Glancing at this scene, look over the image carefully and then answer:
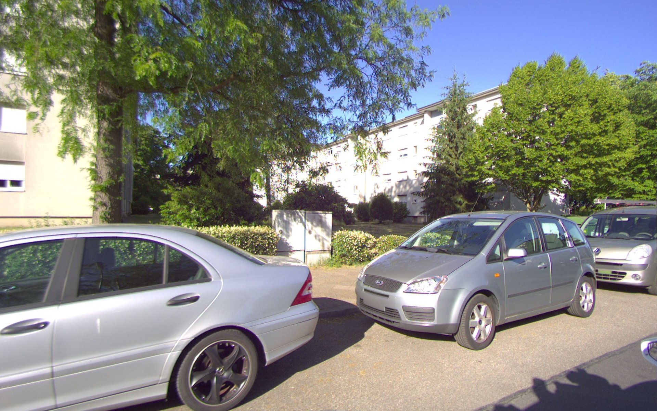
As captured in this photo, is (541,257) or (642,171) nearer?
(541,257)

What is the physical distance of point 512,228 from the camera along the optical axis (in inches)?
202

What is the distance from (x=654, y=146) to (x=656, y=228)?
19.9 meters

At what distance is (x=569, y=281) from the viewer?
4.93 m

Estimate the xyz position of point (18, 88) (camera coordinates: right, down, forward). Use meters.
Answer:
(-3.63, -1.34, 3.91)

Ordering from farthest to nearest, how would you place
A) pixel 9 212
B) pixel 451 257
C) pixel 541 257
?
pixel 9 212, pixel 541 257, pixel 451 257

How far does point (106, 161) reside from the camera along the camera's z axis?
956cm

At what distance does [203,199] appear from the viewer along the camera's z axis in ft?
51.5

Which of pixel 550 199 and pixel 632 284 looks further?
pixel 550 199

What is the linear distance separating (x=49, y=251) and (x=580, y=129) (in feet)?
71.6

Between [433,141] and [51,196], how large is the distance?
2673 centimetres

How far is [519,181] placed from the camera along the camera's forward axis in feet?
67.8

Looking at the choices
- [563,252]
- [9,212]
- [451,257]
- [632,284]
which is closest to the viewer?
[451,257]

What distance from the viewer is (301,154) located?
39.2 feet

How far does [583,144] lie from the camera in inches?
733

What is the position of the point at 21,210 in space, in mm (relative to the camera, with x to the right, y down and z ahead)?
(-15348, 141, 16672)

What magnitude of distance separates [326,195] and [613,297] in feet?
78.6

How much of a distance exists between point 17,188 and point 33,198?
0.72 meters

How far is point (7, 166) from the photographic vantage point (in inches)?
653

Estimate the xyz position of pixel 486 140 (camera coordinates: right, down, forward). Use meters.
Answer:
(9.57, -3.97, 20.75)

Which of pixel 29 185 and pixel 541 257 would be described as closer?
pixel 541 257

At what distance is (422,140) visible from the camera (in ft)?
119

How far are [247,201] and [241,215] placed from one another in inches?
54.2
